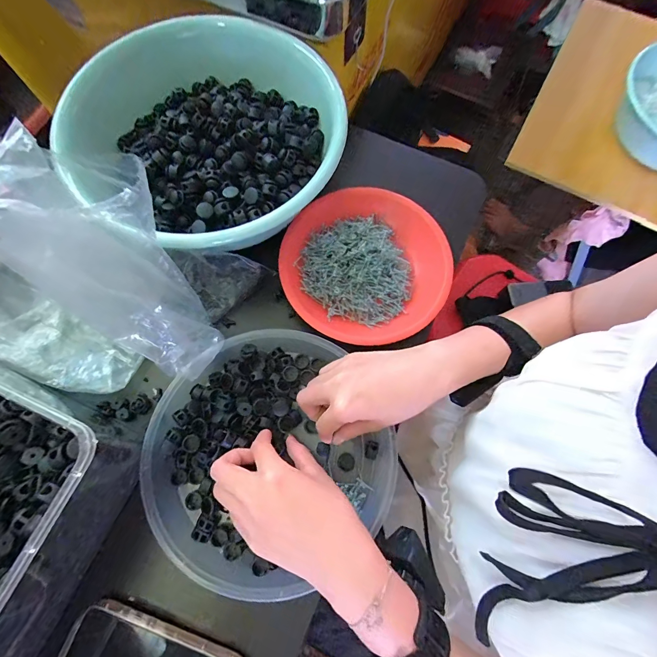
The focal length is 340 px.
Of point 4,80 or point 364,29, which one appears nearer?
point 364,29

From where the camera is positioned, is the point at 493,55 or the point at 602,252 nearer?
the point at 602,252

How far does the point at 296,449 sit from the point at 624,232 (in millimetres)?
1081

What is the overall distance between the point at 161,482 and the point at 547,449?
0.33 m

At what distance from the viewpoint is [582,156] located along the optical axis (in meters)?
1.12

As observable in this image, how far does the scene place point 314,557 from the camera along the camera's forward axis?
0.25 m

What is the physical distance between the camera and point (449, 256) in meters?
0.38

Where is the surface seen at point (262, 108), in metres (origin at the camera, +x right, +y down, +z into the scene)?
(-0.077, -0.257, 0.393)

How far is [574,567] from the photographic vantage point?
0.18m

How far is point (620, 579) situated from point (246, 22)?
59.6 cm

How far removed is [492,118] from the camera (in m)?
1.40

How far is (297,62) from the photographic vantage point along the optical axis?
403 mm

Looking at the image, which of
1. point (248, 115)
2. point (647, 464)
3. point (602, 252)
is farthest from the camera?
point (602, 252)

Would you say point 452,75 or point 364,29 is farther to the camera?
point 452,75

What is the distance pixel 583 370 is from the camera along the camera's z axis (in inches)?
8.73

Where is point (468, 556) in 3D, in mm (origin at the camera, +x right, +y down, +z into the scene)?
(108, 176, 258)

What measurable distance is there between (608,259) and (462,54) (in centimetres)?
88.2

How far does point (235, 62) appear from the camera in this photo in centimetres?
43.7

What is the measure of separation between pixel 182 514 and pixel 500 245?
1345 millimetres

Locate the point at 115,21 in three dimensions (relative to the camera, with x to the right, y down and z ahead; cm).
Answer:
(-48.8, -70.3, 76.8)

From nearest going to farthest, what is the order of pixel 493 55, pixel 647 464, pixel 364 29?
pixel 647 464, pixel 364 29, pixel 493 55

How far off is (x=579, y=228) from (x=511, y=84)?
951mm

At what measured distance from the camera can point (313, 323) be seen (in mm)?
364
